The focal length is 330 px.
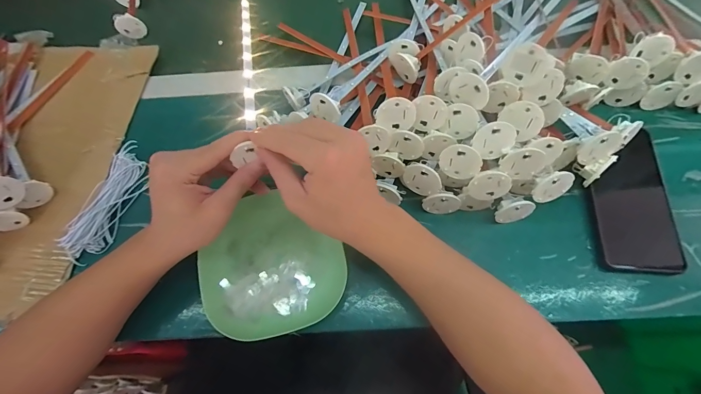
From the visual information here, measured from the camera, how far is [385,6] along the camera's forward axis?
20.34 inches

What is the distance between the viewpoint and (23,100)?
46.6cm

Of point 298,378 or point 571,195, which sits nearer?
point 571,195

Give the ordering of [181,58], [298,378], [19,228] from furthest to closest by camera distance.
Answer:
1. [298,378]
2. [181,58]
3. [19,228]

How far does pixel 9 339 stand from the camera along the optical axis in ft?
0.966

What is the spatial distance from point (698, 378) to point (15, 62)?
1.493m

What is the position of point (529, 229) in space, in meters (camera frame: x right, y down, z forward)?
(0.192, 0.035, 0.359)

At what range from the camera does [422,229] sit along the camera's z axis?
0.287 m

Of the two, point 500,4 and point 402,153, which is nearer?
point 402,153

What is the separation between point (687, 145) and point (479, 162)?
0.280 metres

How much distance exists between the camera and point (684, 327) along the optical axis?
2.705ft

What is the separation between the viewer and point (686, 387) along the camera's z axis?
821 mm

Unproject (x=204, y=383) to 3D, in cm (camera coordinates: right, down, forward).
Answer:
(-26.6, 34.0, 60.9)

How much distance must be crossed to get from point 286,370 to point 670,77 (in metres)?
0.691

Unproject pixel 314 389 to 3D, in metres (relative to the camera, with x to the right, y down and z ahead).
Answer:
(-0.065, 0.348, 0.604)

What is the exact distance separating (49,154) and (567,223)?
625 millimetres

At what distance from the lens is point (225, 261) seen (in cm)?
36.0

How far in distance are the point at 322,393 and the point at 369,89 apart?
0.529 metres

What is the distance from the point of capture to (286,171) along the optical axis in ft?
0.899

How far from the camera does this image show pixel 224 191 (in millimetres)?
291

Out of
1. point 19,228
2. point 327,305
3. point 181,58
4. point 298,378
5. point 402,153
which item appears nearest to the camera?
point 327,305

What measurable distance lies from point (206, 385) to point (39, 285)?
1.148 ft

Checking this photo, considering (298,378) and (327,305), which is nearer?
(327,305)
